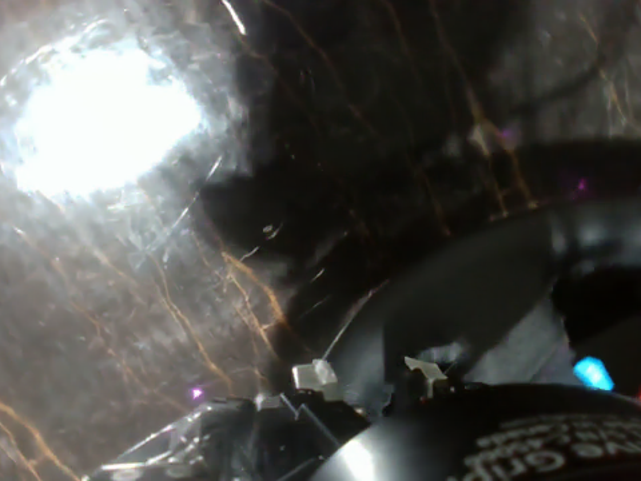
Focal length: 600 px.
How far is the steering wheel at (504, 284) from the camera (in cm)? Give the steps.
Actual size ≈ 3.7 cm
Edge pixels: (477, 232), (523, 319)
Size in the image = sqrt((523 - 477)^2 + (319 - 232)^2) = 98 px
Depth = focal length * actual size / size in the image = 600 * 3.7 / 98 = 22.7 cm
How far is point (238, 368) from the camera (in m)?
0.33
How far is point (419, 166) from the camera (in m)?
0.31
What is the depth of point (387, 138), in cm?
30.7
